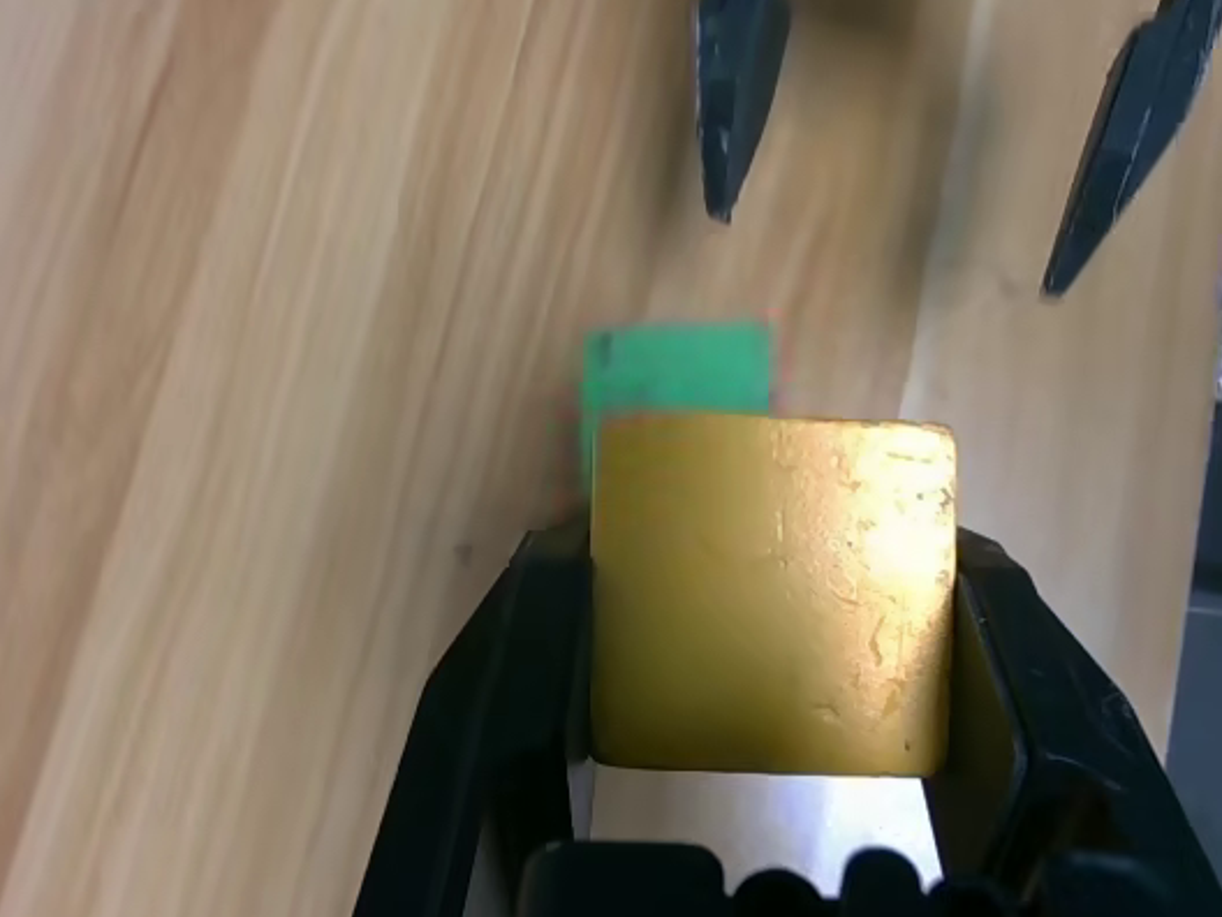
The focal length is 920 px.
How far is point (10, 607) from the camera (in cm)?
26.0
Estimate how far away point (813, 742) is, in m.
0.10
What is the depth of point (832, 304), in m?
0.27
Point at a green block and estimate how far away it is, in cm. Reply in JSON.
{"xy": [660, 367], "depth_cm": 19.2}
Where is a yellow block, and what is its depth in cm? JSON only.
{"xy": [774, 556], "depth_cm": 9.9}
